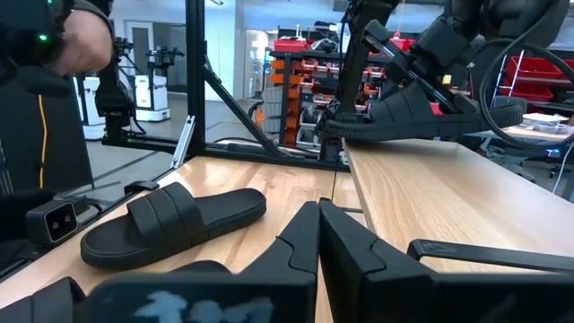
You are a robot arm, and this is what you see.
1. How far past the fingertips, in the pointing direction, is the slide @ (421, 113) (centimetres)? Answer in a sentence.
Depth-wise, along the approach, the slide @ (421, 113) lies in front of the fingers by 26.0 cm.
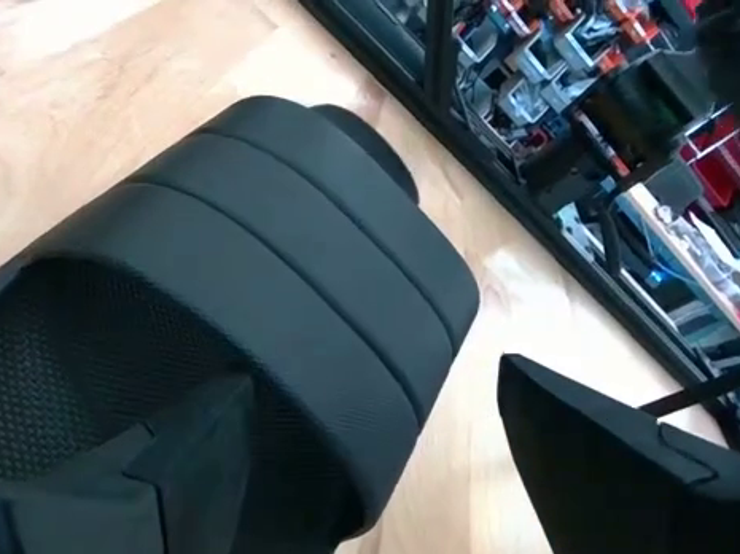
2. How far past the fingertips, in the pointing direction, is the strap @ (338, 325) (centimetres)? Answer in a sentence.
Depth-wise, along the approach, the strap @ (338, 325) lies in front of the fingers by 0.7 cm.
